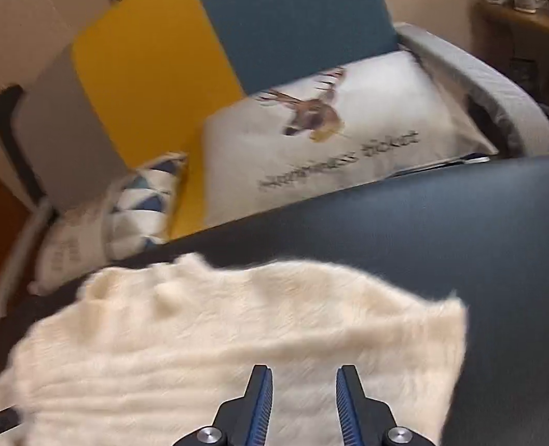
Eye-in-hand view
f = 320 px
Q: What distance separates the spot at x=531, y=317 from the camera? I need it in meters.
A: 0.121
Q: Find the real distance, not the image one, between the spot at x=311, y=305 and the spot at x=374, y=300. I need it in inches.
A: 1.4
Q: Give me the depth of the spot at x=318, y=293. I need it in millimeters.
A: 174
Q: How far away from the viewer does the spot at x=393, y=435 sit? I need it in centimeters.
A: 6.4
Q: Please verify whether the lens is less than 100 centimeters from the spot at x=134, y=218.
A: yes
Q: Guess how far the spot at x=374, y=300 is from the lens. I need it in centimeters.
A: 15.4
